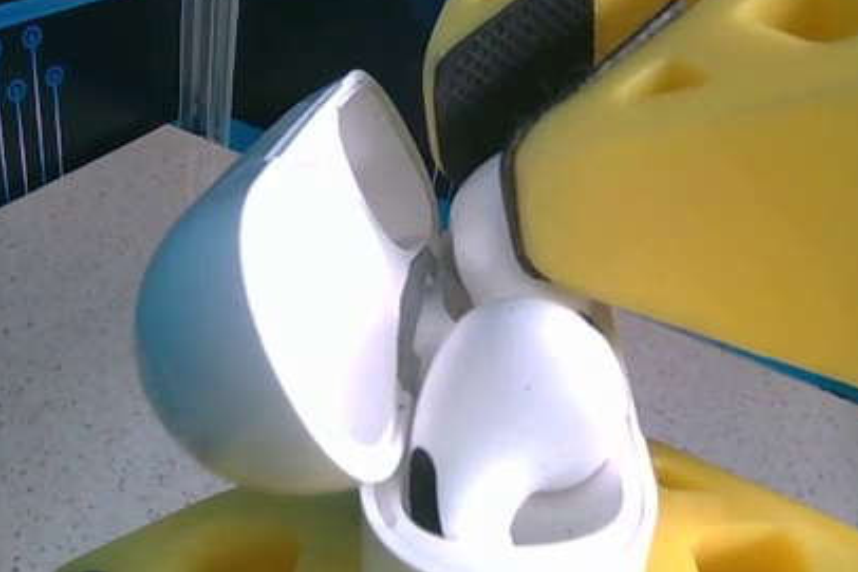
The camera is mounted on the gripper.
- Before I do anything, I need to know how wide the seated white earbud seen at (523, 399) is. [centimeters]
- It's about 1.5 centimeters across.
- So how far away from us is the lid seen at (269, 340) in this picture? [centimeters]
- Estimated at 4.5 centimeters.
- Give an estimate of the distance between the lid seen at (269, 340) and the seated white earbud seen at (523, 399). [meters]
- That's roughly 0.020 meters.
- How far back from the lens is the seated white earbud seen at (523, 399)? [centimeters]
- Roughly 5.7 centimeters.
